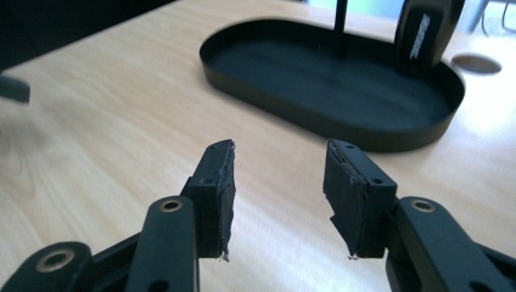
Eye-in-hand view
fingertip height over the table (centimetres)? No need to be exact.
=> 9 cm
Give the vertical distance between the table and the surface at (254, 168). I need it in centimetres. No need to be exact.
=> 0 cm
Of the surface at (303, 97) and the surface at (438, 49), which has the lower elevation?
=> The surface at (303, 97)
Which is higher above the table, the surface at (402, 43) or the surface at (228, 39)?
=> The surface at (402, 43)
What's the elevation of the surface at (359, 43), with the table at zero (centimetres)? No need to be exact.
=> 2 cm
